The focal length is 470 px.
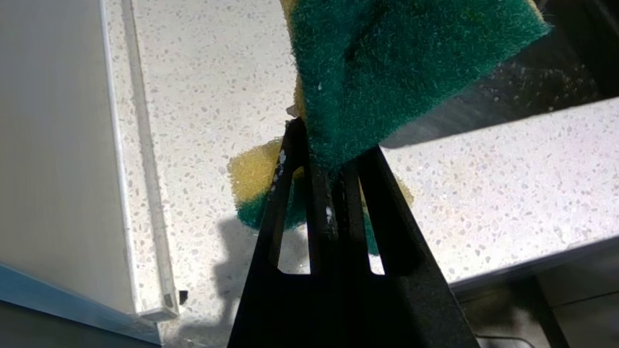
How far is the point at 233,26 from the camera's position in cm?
37.9

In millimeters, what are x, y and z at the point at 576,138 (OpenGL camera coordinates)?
(198, 27, -355)

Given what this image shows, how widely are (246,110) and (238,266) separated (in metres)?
0.12

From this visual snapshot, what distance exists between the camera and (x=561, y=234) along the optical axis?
32.5cm

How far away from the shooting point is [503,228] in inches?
12.74

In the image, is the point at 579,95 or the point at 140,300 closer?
the point at 140,300

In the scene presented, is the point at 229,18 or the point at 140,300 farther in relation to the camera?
the point at 229,18

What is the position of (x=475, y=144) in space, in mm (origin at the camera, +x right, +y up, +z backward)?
(121, 22, -347)

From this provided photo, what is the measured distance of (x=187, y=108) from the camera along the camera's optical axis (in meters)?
0.34

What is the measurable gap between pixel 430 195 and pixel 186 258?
6.68 inches

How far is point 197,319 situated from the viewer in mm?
289

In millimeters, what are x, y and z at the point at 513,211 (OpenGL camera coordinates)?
(139, -25, -329)

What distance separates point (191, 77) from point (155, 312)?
176 millimetres

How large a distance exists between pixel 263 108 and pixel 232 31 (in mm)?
77

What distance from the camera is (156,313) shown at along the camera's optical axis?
0.27 m

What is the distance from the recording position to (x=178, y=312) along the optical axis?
0.940 feet

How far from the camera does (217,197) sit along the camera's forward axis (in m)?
0.32

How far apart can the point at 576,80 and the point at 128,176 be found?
1.196ft

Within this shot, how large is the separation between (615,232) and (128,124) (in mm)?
342

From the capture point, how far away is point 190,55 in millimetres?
363
